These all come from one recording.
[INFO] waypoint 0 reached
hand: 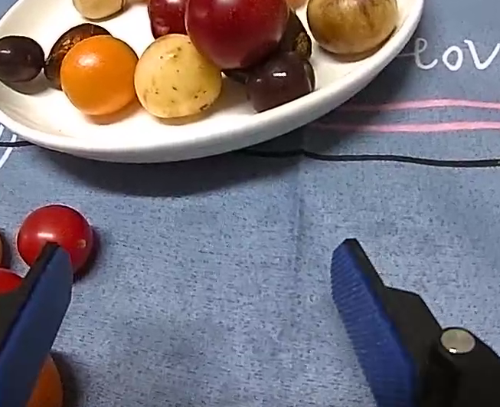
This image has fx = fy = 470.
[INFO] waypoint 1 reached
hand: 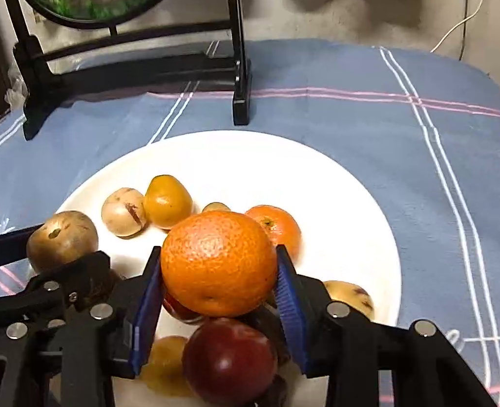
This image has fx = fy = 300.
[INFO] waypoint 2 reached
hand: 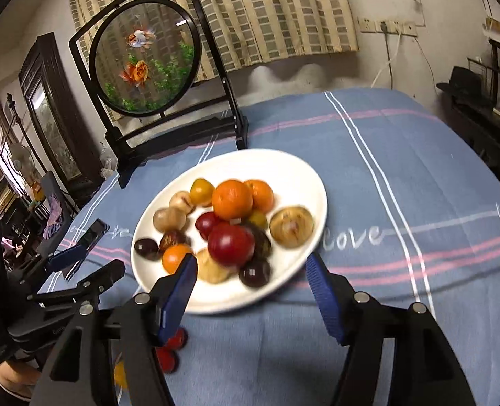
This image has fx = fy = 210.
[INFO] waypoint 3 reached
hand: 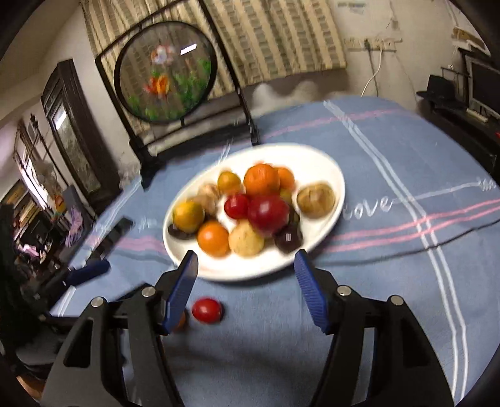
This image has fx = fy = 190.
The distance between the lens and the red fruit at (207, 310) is 16 cm.
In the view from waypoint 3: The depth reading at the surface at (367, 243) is 17 cm.
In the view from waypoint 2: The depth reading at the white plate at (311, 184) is 24 cm.
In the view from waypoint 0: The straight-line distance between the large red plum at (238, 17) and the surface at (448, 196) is 10 cm.
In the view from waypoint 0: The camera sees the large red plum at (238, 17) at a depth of 17 cm.
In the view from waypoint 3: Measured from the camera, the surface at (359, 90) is 80 cm away.
